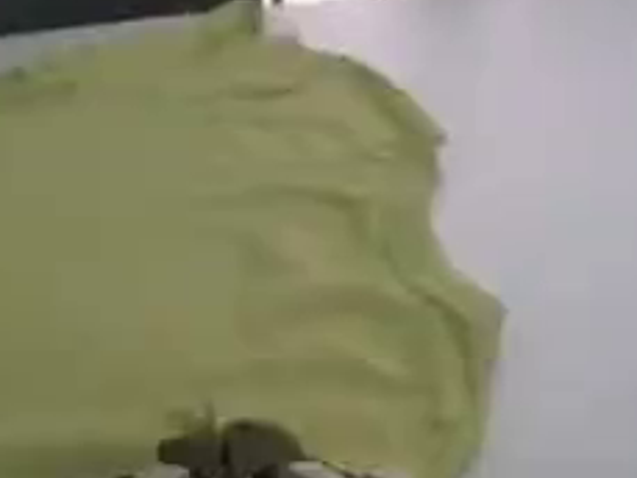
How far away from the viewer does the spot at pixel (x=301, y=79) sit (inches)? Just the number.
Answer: 21
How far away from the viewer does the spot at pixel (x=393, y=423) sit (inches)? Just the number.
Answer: 12
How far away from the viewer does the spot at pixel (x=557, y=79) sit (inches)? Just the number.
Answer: 20
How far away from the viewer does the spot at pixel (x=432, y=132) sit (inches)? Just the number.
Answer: 17
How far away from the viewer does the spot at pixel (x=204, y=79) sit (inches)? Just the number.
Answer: 21
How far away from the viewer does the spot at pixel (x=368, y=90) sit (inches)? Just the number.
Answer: 20
